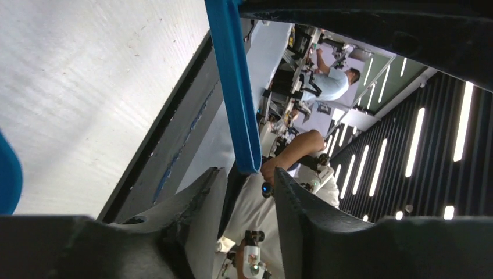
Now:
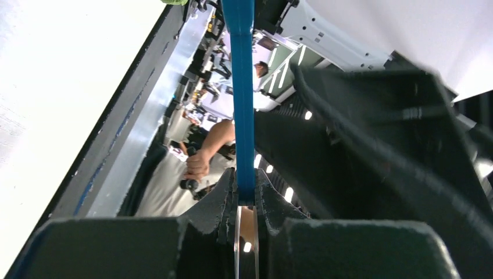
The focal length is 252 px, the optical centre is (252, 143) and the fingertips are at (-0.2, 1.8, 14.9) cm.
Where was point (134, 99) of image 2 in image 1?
[205, 95]
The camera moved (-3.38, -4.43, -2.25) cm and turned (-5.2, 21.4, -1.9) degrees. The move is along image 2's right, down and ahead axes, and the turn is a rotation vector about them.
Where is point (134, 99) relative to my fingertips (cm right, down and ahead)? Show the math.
In image 1: (205, 95)
Lens distortion: small
With the camera's turn undone = (205, 95) rotated by (5.2, -21.4, 1.9) degrees = (94, 57)
Shift in y = 57 - 99 = -42 px
Pixels from centre = 57 - 143 = -86 px
Depth = (focal length * move down - pixels from centre * move ahead) / shift = (252 * (-4.43) - (-86) * (-2.25)) / (-42) = (-1116.36 - 193.5) / (-42) = -1309.86 / (-42) = 31.2 cm
Right of the camera ≈ -14.9 cm
Down from the camera ≈ -5.5 cm
Offset = (right, down, depth) - fingertips = (-14.9, -5.5, 31.2) - (-0.2, 1.8, 14.9) = (-14.7, -7.3, 16.3) cm
Between the fingers? no
